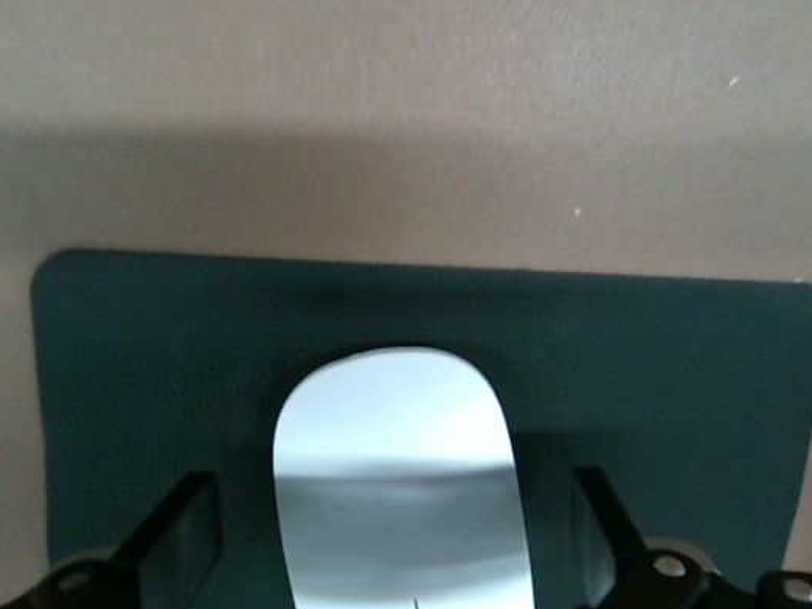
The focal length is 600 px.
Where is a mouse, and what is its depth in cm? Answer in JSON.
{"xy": [401, 473], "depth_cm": 14.5}
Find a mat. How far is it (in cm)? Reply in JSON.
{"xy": [680, 372], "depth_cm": 16.1}
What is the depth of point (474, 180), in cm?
14.5
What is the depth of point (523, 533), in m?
0.149
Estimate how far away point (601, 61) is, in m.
0.142
